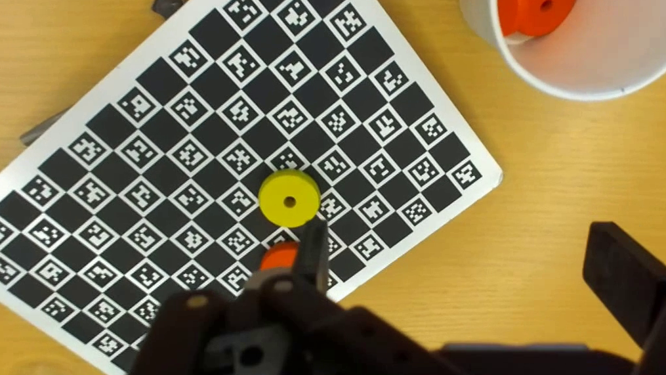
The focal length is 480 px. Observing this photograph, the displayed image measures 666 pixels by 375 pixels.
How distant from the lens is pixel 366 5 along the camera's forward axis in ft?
0.845

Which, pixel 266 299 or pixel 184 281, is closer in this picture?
pixel 266 299

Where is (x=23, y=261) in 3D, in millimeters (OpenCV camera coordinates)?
(-190, 45, 313)

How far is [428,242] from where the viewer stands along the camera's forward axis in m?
0.327

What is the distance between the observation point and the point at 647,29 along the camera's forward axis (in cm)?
19.5

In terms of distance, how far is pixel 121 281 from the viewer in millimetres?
322

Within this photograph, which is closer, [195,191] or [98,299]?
[195,191]

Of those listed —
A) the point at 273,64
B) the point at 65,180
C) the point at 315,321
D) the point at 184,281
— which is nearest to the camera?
the point at 315,321

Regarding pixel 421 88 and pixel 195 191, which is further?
pixel 195 191

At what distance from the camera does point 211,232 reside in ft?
1.020

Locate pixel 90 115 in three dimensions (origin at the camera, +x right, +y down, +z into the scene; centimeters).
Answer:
(-13.4, -4.0, 27.7)

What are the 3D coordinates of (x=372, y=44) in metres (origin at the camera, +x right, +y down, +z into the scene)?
(0.022, -0.080, 0.266)

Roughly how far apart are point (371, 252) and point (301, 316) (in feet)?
0.723

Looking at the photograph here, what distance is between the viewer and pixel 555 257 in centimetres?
33.2

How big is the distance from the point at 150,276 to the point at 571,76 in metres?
0.273

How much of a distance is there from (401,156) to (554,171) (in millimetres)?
105

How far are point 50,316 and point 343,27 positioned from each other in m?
0.265

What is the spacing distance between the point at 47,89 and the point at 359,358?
28.3 centimetres

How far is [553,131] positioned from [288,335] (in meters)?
0.253

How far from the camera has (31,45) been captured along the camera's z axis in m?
0.284

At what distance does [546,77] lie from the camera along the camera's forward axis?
19.8cm

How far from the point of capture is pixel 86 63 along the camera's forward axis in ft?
0.941

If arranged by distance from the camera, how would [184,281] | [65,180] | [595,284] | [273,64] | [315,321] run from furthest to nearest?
[184,281], [65,180], [273,64], [595,284], [315,321]
